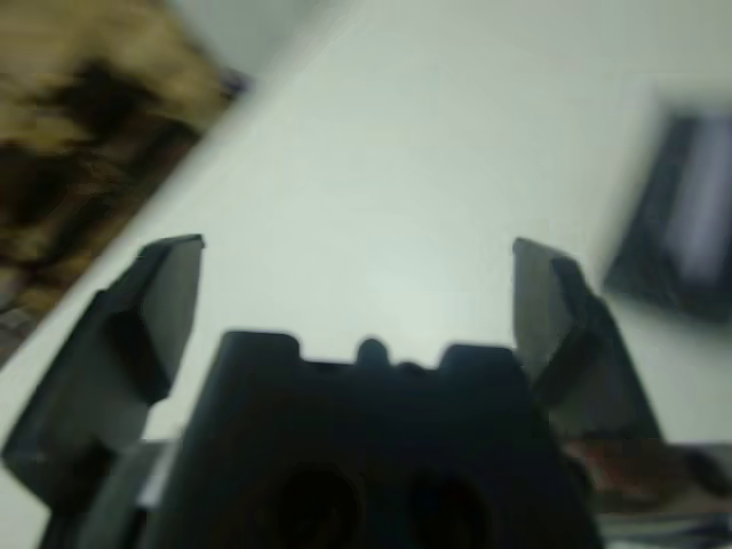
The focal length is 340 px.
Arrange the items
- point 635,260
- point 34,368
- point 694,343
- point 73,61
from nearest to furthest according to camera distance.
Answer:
point 694,343, point 635,260, point 34,368, point 73,61

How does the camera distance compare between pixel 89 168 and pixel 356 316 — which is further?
pixel 89 168

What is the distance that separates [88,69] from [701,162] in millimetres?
2385

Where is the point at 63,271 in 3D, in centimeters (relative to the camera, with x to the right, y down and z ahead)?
(-146.6, -2.4, 174.0)

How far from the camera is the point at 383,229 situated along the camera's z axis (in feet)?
0.849

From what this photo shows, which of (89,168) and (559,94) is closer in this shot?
(559,94)

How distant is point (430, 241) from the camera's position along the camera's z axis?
0.231 meters

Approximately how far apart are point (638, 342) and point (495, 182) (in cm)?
13.0

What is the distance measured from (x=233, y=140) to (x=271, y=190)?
8.27 inches

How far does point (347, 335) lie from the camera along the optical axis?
21.9cm

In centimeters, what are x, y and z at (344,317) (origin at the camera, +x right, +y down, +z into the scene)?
(-0.1, 2.8, 22.8)

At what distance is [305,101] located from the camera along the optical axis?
0.479 m

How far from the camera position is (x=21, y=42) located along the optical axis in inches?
60.28

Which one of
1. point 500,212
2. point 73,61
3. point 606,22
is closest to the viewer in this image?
point 500,212

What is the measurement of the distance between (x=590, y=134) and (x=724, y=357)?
0.506ft

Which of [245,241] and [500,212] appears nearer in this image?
[500,212]

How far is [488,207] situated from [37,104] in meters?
2.330

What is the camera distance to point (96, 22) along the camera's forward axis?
167.0cm

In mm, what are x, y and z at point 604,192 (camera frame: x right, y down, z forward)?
(149, -48, 193)

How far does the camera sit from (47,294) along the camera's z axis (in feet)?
5.687

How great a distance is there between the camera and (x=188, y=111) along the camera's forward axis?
2.053 m

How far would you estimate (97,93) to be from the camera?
1.767 m

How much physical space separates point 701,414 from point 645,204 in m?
0.105
